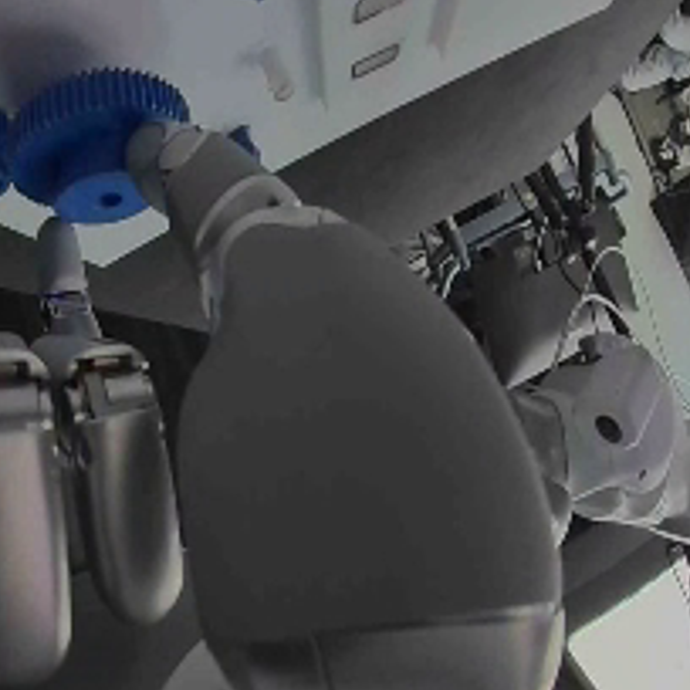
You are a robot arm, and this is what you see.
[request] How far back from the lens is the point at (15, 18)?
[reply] 87 mm or so.
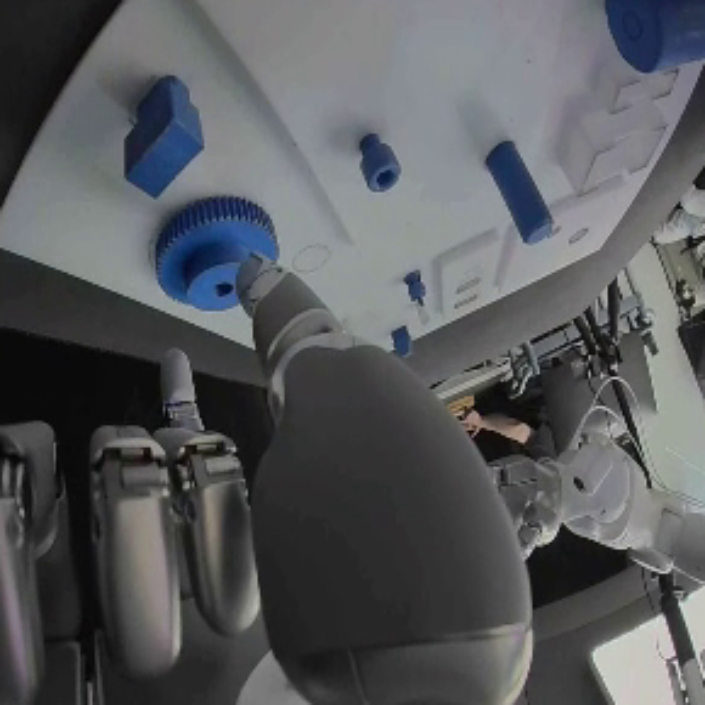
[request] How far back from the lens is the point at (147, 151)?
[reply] 69 mm or so.
